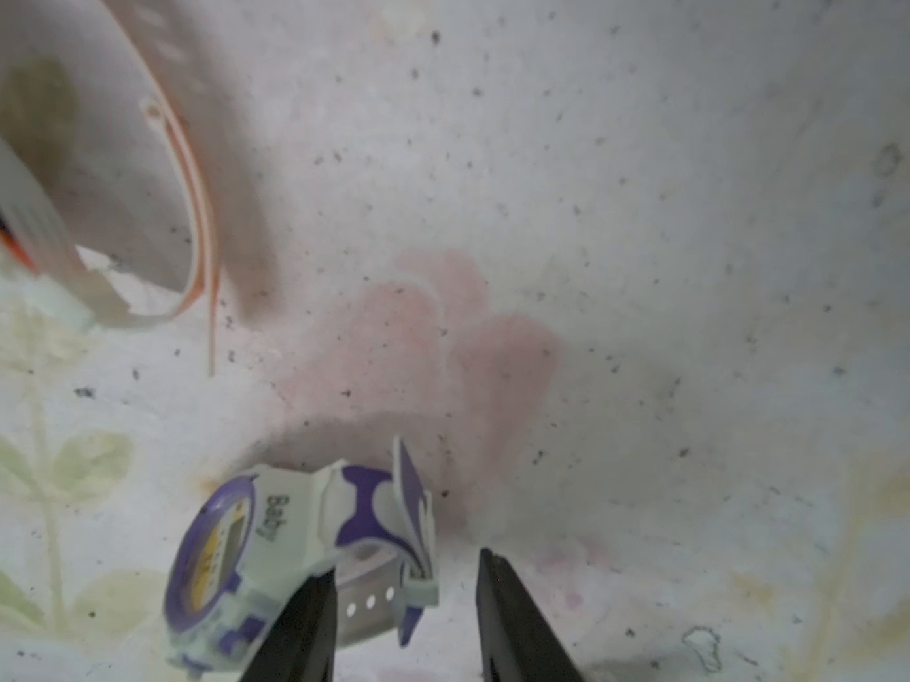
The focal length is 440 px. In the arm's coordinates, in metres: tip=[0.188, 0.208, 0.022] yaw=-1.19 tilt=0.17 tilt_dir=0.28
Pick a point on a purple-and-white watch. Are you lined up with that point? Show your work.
Purple-and-white watch: at (280, 526)
Spot straight below the gripper: (405, 585)
Error right in the image ≈ -0.023 m
Error up in the image ≈ 0.021 m
Image right, in the arm's axes = (cos(yaw), sin(yaw)) = (cos(-1.19), sin(-1.19)) = (0.372, -0.928)
Image up, in the arm's axes = (-sin(yaw), cos(yaw)) = (0.928, 0.372)
Move = error right · image right + error up · image up = -0.023 · (0.372, -0.928) + 0.021 · (0.928, 0.372) = (0.011, 0.029) m
Target = tip + move = (0.188, 0.208) + (0.011, 0.029) = (0.199, 0.237) m
Length of the move = √(0.011² + 0.029²) = 0.031 m
Lined up (within 0.02 m)? 0.031 ≥ 0.02, so no
